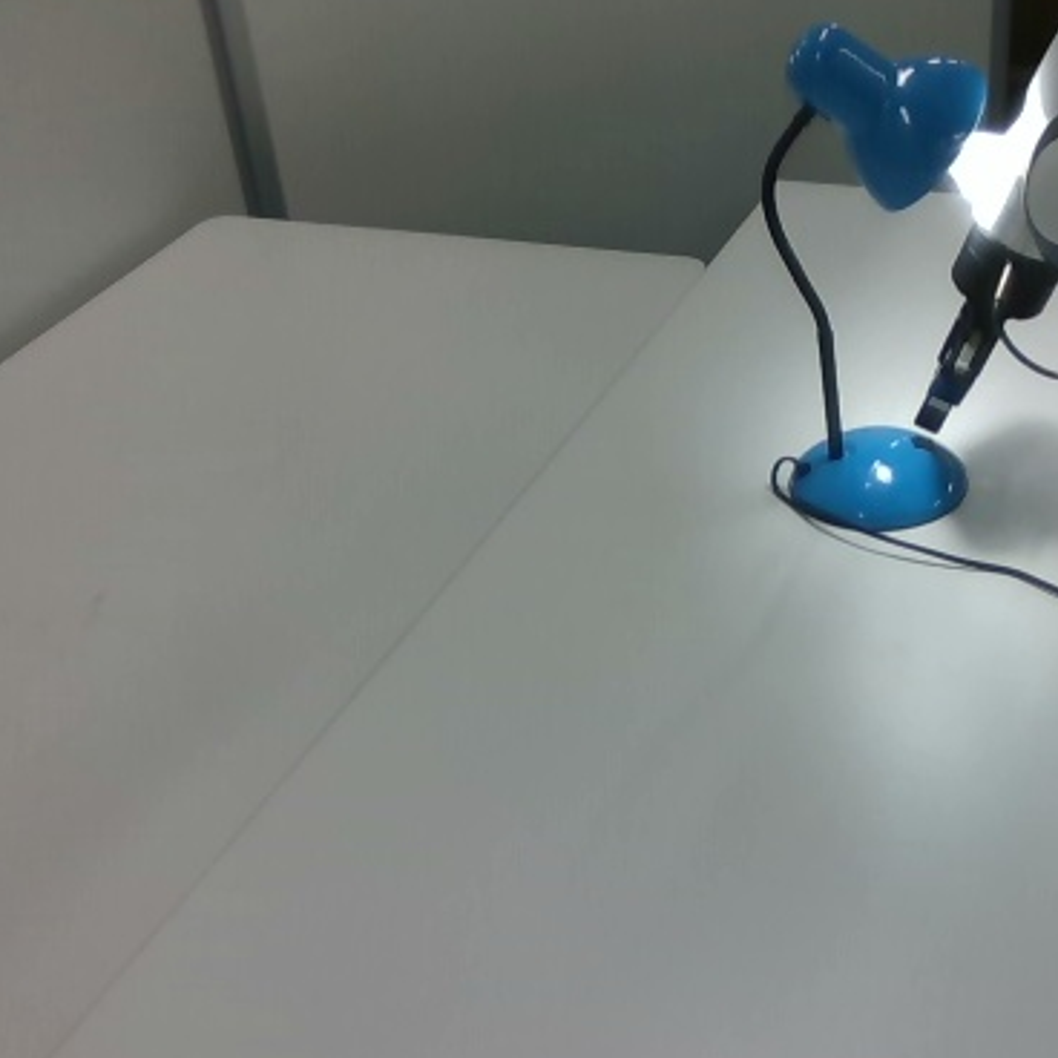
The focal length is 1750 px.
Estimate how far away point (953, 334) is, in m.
1.307
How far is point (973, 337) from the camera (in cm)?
128.0
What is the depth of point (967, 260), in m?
1.262
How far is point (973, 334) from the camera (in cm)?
128.0
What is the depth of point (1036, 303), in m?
1.265
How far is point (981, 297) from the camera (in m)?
1.262
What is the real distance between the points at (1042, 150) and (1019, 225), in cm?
13.2
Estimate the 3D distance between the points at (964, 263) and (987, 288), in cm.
2.7
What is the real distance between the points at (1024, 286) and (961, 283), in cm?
4.7
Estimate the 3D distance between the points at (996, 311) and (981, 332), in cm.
2.0
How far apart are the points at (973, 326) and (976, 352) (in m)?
0.020
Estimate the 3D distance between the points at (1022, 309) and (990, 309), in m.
0.023
